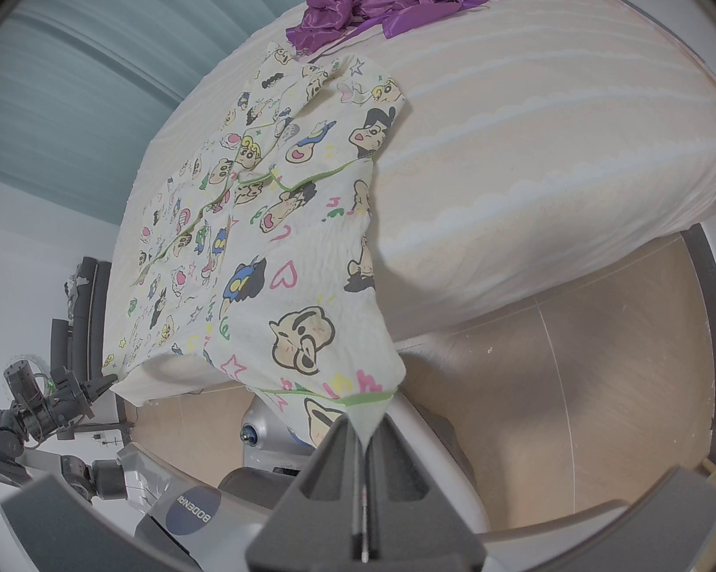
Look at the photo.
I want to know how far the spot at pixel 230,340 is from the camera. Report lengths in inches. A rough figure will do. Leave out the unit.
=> 6
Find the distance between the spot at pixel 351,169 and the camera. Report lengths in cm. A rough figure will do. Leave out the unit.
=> 17
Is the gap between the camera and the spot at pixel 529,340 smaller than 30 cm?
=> No.
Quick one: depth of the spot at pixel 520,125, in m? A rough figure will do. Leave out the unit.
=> 0.14
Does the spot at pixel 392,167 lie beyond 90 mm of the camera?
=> Yes.
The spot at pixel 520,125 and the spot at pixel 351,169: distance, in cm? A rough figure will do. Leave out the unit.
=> 15
